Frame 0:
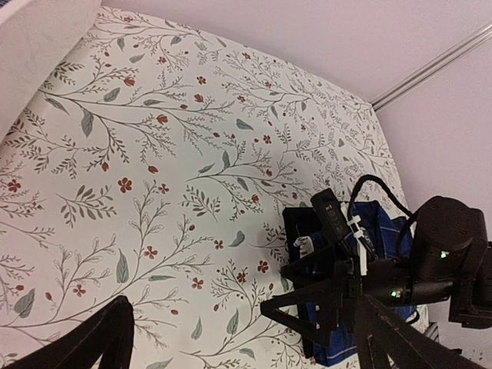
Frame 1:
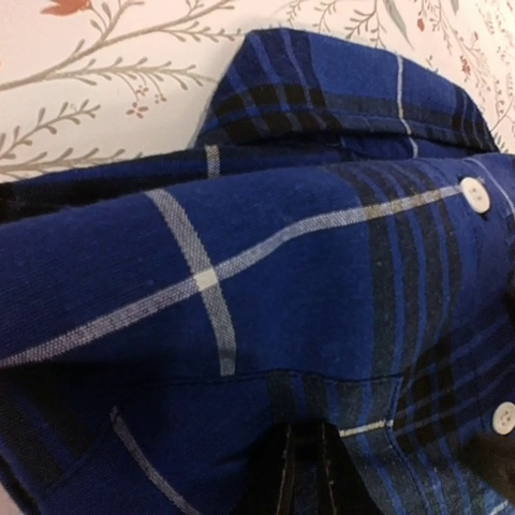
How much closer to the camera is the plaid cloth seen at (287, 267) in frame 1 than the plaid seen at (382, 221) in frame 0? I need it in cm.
34.2 centimetres

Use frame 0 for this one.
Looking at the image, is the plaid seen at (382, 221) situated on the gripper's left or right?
right

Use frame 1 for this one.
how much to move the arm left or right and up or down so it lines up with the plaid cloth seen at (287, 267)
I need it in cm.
0.4 centimetres left, 5.5 centimetres up

